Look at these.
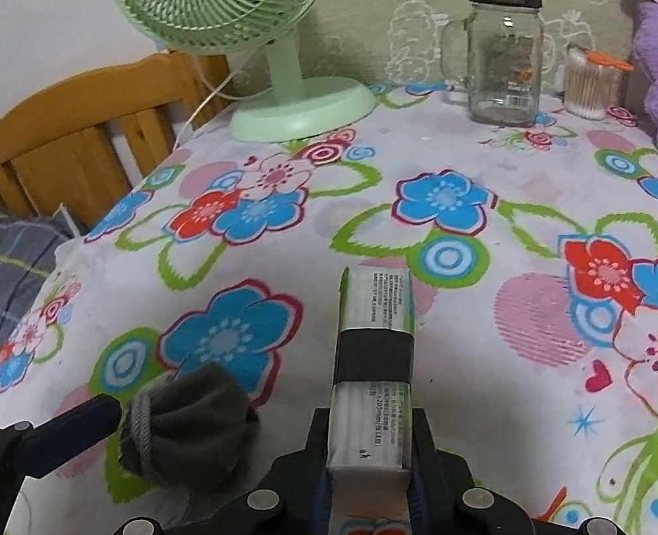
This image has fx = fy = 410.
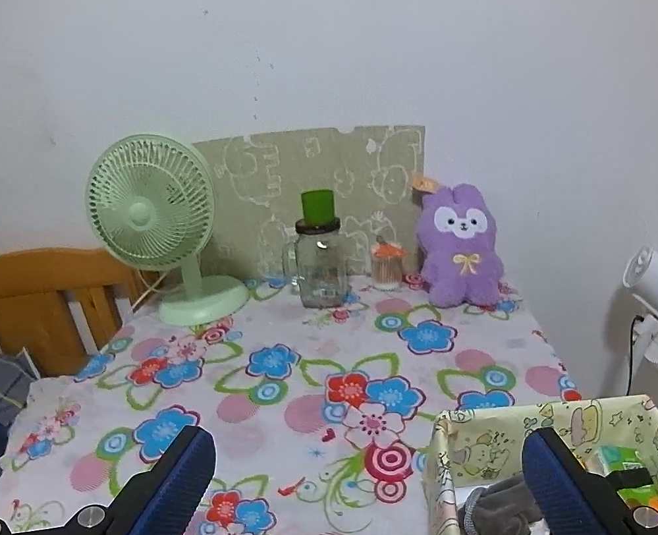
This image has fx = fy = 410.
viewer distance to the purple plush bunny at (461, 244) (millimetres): 627
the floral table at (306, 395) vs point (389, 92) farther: point (389, 92)
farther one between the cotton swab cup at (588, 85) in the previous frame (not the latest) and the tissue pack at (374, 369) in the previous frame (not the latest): cotton swab cup
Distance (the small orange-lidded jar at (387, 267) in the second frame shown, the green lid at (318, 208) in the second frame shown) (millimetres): 166
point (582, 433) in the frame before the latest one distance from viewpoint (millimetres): 138
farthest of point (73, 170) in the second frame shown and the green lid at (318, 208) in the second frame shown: point (73, 170) in the second frame shown
